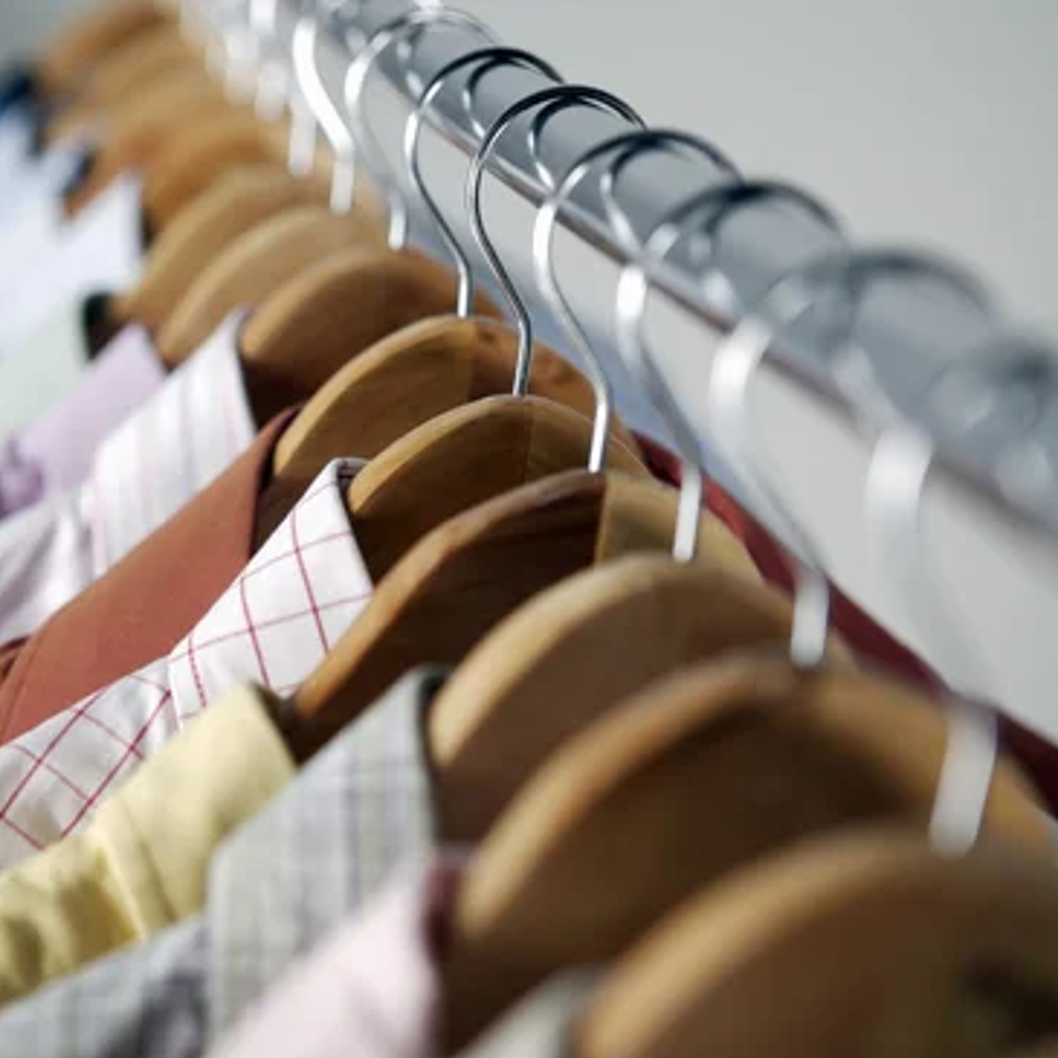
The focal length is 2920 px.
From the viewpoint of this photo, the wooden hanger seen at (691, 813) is 57.2 centimeters away.
